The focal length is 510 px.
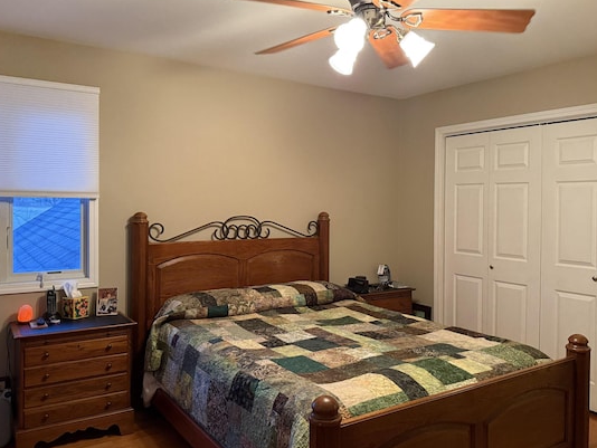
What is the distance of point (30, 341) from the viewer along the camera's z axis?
2.87 m

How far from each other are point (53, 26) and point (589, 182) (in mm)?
3612

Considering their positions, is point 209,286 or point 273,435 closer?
point 273,435

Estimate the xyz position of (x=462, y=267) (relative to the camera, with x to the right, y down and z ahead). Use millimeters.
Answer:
(1428, 379, 4431)

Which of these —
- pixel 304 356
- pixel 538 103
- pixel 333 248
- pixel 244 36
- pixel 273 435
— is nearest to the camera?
pixel 273 435

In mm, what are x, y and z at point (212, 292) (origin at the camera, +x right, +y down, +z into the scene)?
(-593, 472, 3569)

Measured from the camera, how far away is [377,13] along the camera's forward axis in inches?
82.5

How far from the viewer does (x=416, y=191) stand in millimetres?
4776

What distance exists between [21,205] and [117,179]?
60 centimetres

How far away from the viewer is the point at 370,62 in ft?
11.9

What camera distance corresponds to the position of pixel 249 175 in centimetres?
407

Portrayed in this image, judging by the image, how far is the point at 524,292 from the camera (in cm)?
393

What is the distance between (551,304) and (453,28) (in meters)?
2.45

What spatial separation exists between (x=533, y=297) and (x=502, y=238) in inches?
20.2

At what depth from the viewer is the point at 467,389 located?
207cm

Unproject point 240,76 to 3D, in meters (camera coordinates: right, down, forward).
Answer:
(-0.45, -1.16, 3.98)

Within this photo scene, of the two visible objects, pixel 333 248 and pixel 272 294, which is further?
pixel 333 248

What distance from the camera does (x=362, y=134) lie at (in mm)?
4677

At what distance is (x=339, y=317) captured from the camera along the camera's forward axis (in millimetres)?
3404

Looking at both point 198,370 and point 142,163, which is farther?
point 142,163

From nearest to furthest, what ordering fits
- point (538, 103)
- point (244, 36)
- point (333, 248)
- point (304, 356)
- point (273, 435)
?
point (273, 435) < point (304, 356) < point (244, 36) < point (538, 103) < point (333, 248)

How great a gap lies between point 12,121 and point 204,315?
168 centimetres

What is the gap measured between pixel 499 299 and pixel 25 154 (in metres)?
3.61
